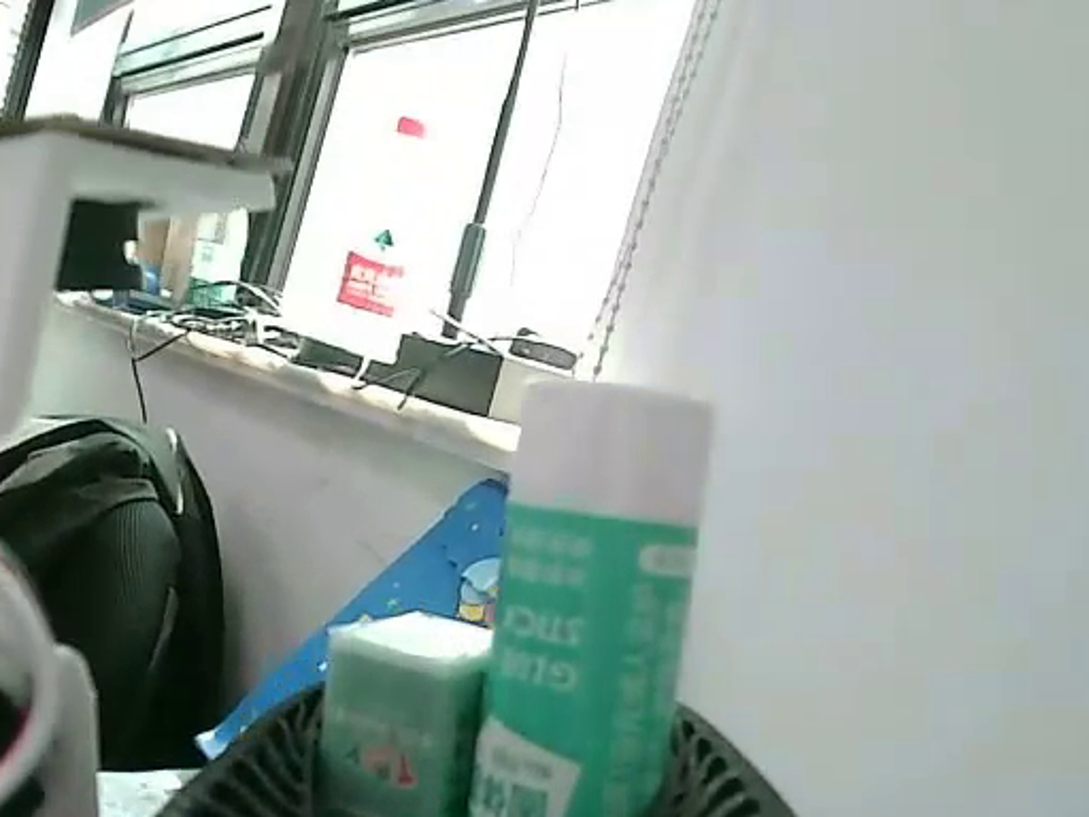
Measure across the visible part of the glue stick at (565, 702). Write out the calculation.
Actual span ≈ 2.0 cm
Edges: (487, 692), (672, 716)
Span in the image = √((672 - 487)² + (716 - 692)²) = 187 px
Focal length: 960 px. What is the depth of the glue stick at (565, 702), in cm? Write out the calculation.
Depth = focal length · actual span / span in the image = 960 · 2.0 / 187 = 10.3 cm
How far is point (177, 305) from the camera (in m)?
1.27
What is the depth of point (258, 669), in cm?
91.6
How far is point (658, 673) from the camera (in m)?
0.10
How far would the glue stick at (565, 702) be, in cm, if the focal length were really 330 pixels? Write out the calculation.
Depth = focal length · actual span / span in the image = 330 · 2.0 / 187 = 3.5 cm
